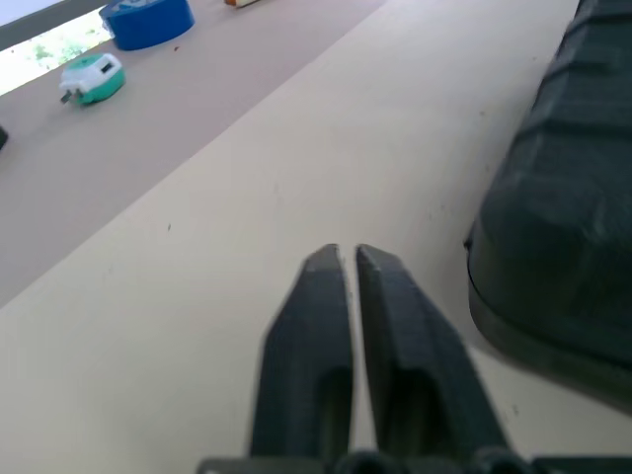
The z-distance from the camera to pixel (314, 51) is 0.370 m.
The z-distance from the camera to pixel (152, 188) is 0.263 m.
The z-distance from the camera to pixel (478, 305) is 0.143 m.
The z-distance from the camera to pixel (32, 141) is 0.366 m.
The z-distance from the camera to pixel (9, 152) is 0.359 m.
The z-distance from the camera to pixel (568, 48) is 0.182 m.
